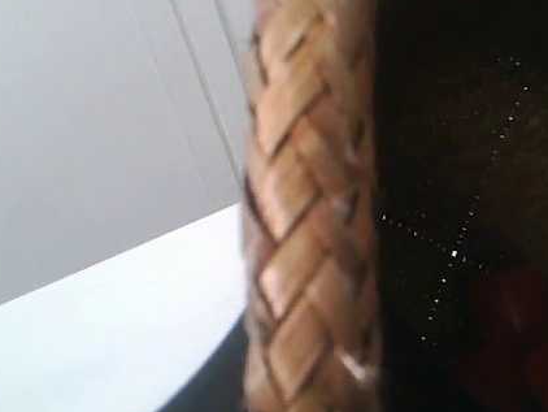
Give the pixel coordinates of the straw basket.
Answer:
(301, 190)

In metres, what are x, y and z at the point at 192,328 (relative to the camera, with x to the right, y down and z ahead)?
(-0.071, 0.107, 0.585)

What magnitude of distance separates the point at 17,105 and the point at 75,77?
73 mm

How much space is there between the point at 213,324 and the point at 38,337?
0.575ft

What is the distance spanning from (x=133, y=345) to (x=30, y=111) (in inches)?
12.23

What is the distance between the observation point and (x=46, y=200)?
77.6cm

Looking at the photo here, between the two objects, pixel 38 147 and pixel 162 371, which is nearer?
pixel 162 371

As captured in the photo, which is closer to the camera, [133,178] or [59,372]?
[59,372]

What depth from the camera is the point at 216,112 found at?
745 mm

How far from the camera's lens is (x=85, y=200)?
780 mm

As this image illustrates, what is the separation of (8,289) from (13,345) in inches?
7.99

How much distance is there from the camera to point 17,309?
67.7 centimetres

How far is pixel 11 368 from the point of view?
0.606 m

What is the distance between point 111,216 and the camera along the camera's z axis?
2.596ft

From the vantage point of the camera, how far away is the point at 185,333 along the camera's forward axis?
0.582m

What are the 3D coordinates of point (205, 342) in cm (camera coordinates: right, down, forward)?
(-5.8, 11.5, 56.5)

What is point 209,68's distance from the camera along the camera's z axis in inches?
28.78
